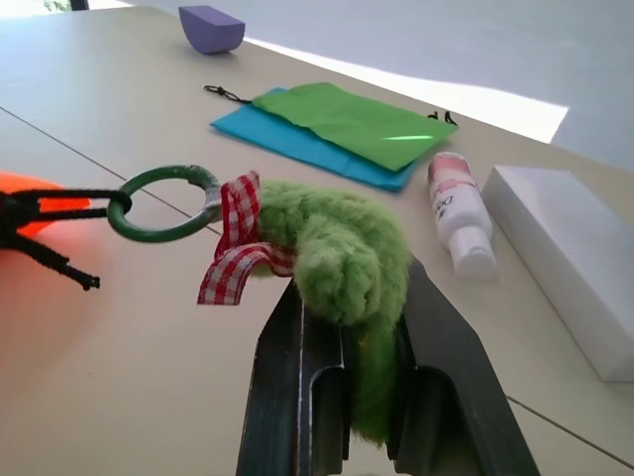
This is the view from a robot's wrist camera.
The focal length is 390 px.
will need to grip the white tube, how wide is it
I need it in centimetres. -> 3.8 centimetres
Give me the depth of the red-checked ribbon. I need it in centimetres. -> 8.1 centimetres
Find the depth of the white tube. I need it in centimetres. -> 28.8 centimetres
